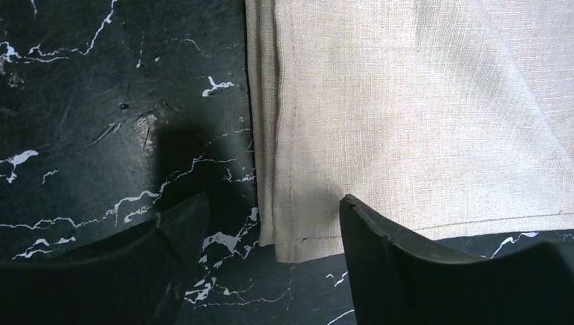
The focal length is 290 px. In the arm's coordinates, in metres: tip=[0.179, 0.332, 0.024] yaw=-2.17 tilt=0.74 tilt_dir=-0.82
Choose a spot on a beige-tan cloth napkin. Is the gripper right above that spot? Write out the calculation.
Beige-tan cloth napkin: pixel (413, 91)
Spot straight below the gripper: (270, 197)
Error right in the image ≈ 0.079 m
Error up in the image ≈ 0.056 m
Image right, in the arm's axes = (cos(yaw), sin(yaw)) = (cos(-2.17), sin(-2.17)) = (-0.564, -0.826)
Image up, in the arm's axes = (-sin(yaw), cos(yaw)) = (0.826, -0.564)
Move = error right * image right + error up * image up = 0.079 * (-0.564, -0.826) + 0.056 * (0.826, -0.564) = (0.002, -0.097) m
Target = tip + move = (0.179, 0.332) + (0.002, -0.097) = (0.181, 0.235) m
Length of the move = sqrt(0.002^2 + (-0.097)^2) = 0.097 m
Lined up (within 0.02 m)? 0.097 >= 0.02, so no
